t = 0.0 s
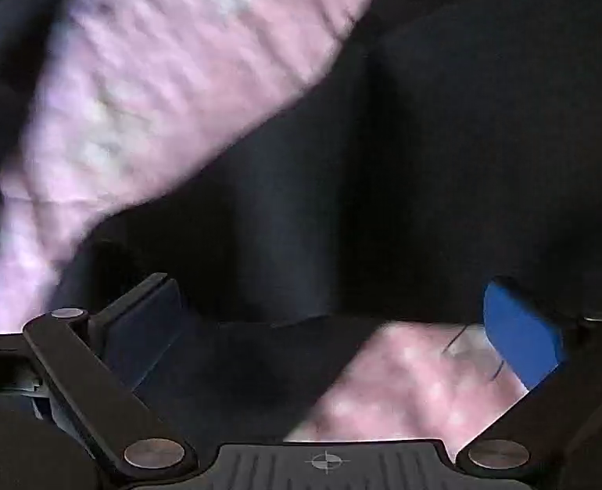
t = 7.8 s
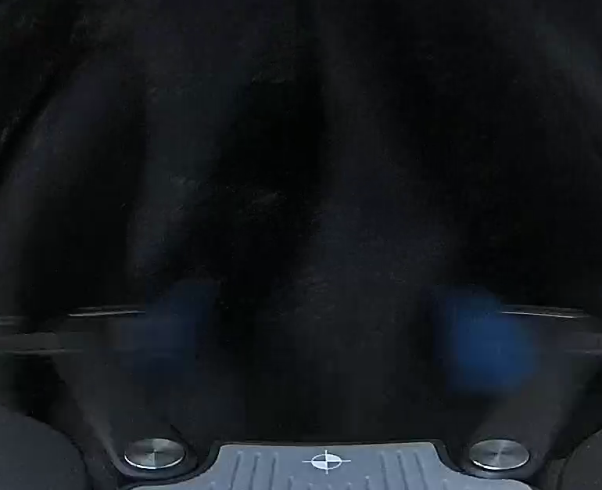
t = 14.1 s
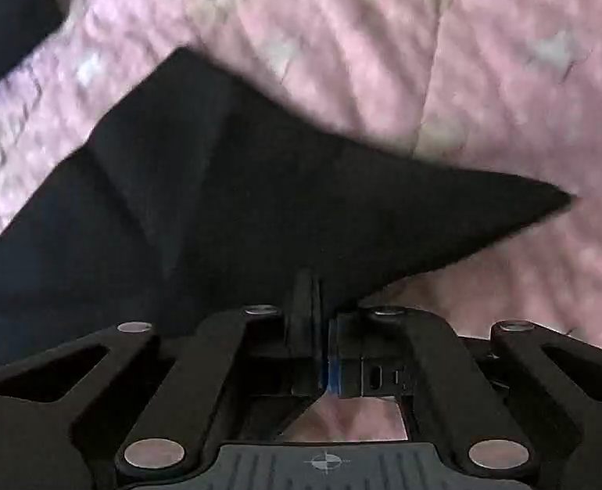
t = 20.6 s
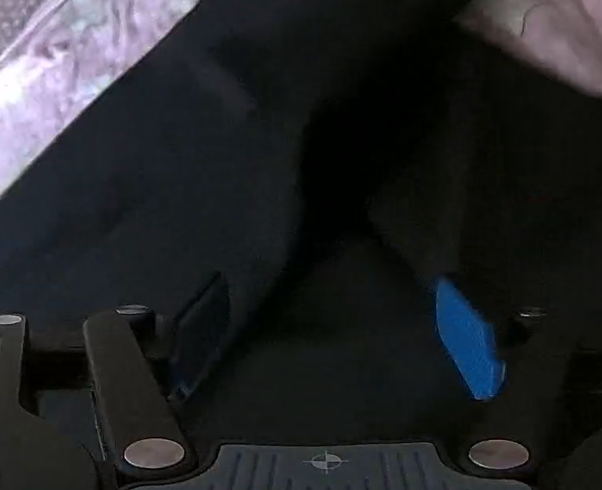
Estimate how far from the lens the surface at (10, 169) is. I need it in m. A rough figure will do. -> ~0.37 metres.
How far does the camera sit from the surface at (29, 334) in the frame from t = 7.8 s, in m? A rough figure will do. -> ~0.09 metres.
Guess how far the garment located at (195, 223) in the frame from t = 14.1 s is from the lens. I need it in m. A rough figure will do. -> ~0.25 metres.
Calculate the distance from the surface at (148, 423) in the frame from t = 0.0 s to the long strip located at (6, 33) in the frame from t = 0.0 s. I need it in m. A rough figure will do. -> ~0.35 metres.
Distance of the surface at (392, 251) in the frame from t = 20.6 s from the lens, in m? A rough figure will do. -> ~0.18 metres.
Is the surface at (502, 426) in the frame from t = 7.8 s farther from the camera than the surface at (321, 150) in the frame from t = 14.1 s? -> No.
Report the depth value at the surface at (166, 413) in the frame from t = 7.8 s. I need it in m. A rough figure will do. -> ~0.07 metres.
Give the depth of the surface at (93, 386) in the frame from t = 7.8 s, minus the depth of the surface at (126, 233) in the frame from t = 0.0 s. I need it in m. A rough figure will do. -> -0.13 metres.
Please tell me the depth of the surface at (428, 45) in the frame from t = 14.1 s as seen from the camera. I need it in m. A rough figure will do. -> ~0.25 metres.
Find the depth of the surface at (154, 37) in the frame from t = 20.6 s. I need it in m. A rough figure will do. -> ~0.34 metres.
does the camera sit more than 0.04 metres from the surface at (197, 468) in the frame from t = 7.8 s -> Yes.
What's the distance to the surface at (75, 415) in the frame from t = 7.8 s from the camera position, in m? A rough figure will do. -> ~0.07 metres.
